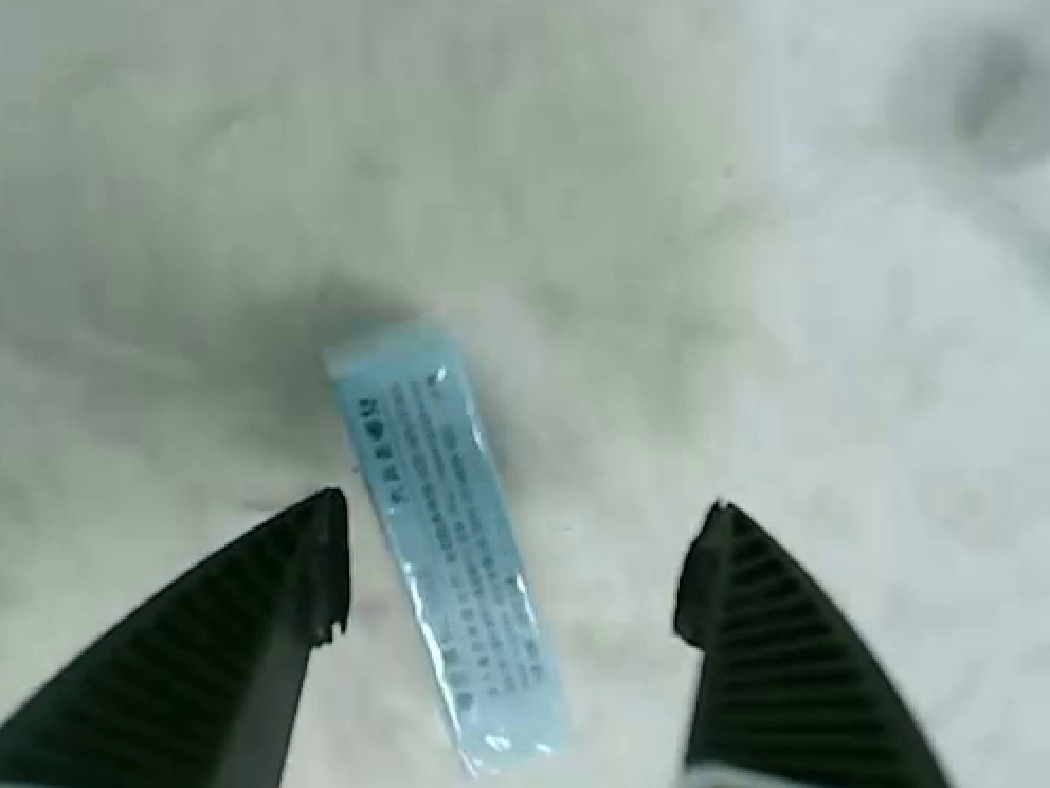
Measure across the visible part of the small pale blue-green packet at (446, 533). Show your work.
Actual span: about 7.1 cm
Edge pixels: (386, 331), (516, 763)
Span in the image = sqrt((516 - 386)^2 + (763 - 331)^2) = 451 px
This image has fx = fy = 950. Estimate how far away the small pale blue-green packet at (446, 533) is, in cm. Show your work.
Distance from the camera = focal length * actual span / span in the image = 950 * 7.1 / 451 = 15.0 cm
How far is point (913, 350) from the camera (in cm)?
14.8
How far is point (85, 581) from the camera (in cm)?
14.3
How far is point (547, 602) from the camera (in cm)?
15.2
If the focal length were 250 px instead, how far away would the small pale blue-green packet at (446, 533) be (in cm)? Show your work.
Distance from the camera = focal length * actual span / span in the image = 250 * 7.1 / 451 = 3.9 cm
